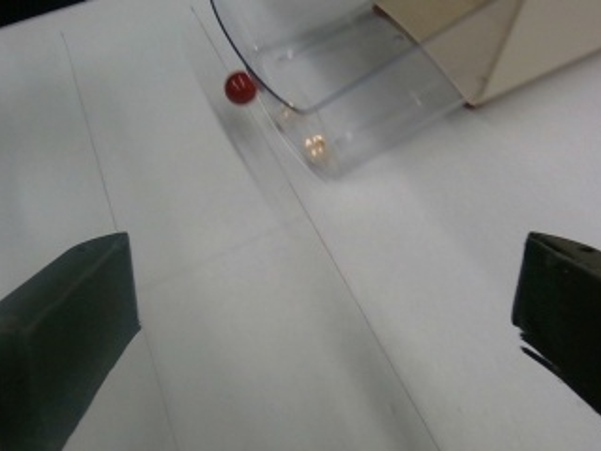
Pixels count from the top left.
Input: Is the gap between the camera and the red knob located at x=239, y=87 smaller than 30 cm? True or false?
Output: True.
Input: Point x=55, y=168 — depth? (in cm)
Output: 23.1
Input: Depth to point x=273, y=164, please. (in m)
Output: 0.222
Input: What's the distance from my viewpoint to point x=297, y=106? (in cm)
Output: 24.0
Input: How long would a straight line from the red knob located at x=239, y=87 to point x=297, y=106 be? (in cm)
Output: 4.4
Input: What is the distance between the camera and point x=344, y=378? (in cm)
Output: 16.9
